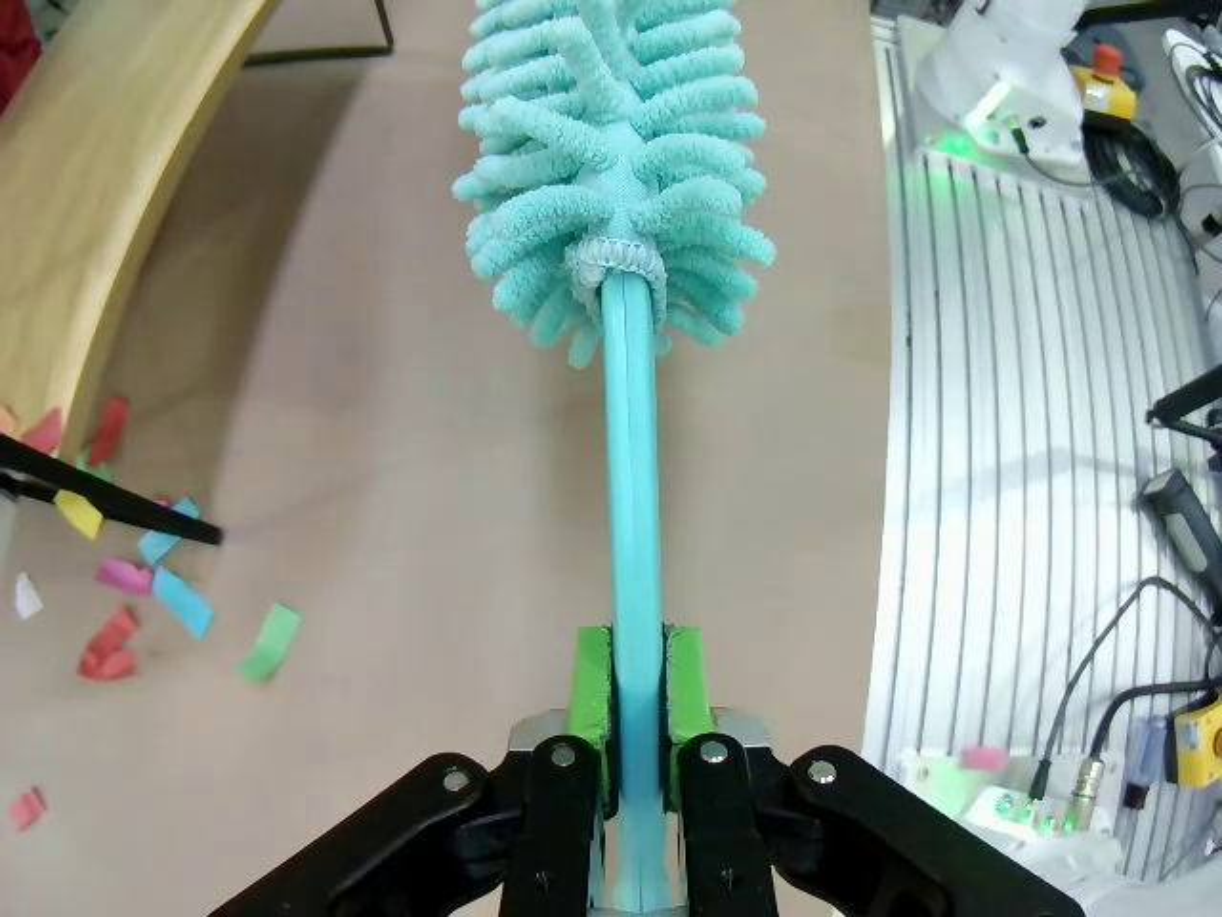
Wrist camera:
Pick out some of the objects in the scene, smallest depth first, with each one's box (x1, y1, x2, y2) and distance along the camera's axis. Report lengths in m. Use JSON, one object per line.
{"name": "red paper scrap", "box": [21, 407, 63, 455], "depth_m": 0.221}
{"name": "red paper scrap", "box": [78, 608, 139, 680], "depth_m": 0.349}
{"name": "green paper scrap", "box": [239, 604, 300, 682], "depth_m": 0.362}
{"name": "blue paper scrap", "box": [153, 567, 214, 640], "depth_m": 0.363}
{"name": "red paper scrap", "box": [94, 558, 155, 596], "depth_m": 0.363}
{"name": "yellow paper scrap", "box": [53, 489, 103, 541], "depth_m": 0.365}
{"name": "blue paper scrap", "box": [137, 497, 200, 565], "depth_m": 0.369}
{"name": "red paper scrap", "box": [88, 395, 130, 466], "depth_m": 0.390}

